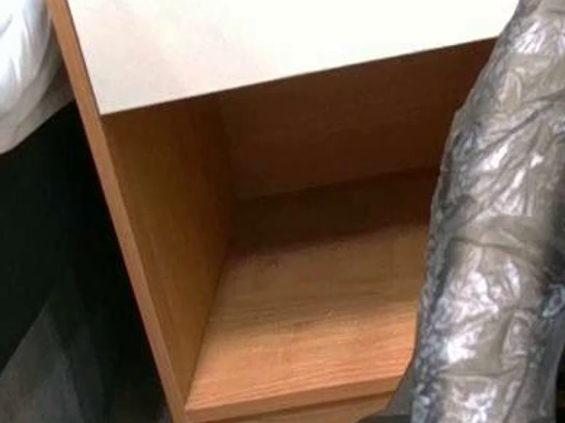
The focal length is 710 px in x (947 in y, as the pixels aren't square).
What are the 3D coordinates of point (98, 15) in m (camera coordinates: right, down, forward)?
(-0.117, -0.094, 0.505)

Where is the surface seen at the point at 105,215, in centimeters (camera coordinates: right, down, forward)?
(-15.2, 0.5, 66.0)

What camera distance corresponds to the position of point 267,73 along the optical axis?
0.50m

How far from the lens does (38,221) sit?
1.811ft

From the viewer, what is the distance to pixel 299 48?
0.49 m

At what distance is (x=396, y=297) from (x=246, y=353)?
14.4 cm

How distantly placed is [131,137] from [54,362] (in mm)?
171

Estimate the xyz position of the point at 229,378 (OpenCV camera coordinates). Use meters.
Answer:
(-0.045, 0.111, 0.626)

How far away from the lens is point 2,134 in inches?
18.39

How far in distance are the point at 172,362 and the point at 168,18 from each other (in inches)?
8.32

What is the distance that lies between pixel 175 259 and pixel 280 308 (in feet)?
0.36

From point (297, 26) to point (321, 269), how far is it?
27.2 centimetres

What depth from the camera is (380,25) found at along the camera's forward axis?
481 millimetres

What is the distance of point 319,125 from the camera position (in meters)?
0.83

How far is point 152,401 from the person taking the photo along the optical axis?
734 mm

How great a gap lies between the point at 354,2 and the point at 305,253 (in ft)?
1.01

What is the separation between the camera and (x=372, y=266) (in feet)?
2.32

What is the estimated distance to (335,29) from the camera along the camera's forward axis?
0.49m
